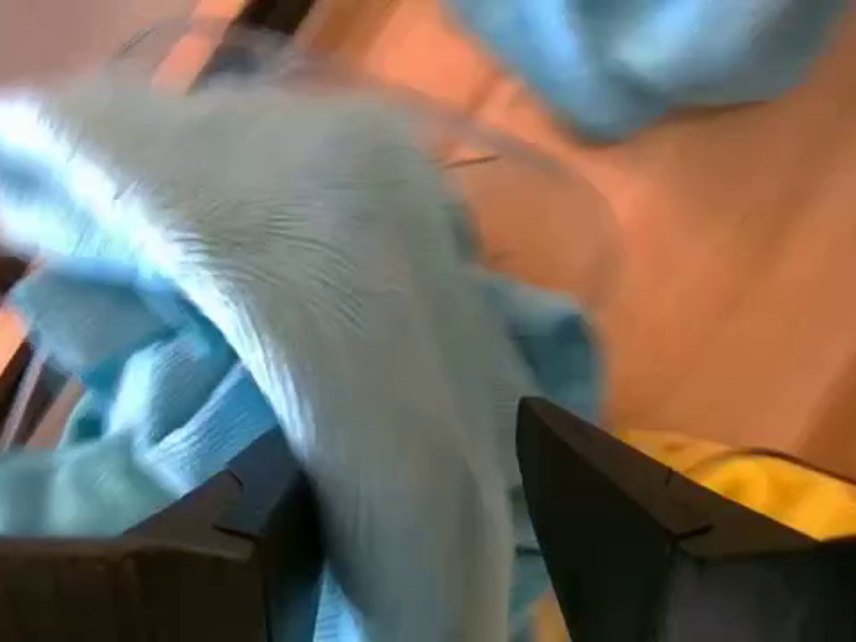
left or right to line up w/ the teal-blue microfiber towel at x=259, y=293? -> left
